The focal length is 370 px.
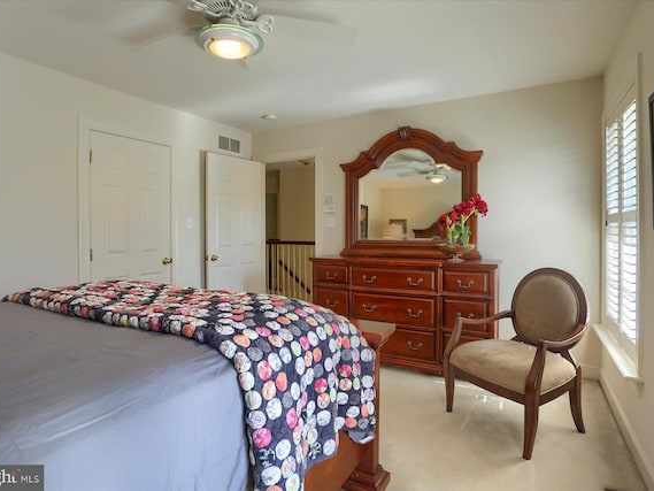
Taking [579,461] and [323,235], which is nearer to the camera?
[579,461]

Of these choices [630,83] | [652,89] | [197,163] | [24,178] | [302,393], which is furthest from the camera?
[197,163]

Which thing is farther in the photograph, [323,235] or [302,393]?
[323,235]

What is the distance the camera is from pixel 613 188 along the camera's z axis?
2577 millimetres

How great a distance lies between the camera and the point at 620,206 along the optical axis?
7.87ft

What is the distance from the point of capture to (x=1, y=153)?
262cm

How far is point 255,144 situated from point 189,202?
1.20m

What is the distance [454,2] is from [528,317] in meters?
1.95

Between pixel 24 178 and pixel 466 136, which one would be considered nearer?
pixel 24 178

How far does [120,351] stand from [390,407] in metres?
2.01

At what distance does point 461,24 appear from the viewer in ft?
7.21

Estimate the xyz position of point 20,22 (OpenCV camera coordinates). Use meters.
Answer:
(-1.83, -1.33, 2.23)

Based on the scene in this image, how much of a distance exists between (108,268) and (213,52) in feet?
7.02

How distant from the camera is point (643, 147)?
187 cm

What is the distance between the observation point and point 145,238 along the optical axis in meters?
3.52

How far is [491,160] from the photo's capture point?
130 inches

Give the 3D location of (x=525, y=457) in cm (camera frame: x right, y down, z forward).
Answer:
(105, 111, 193)

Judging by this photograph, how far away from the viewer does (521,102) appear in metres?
3.16

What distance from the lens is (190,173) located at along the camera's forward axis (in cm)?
393

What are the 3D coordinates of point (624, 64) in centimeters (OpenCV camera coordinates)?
(183, -111, 224)

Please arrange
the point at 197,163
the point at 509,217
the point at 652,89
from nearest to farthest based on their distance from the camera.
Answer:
the point at 652,89 < the point at 509,217 < the point at 197,163

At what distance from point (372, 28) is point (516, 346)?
219cm

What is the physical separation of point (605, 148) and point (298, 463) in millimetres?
3093
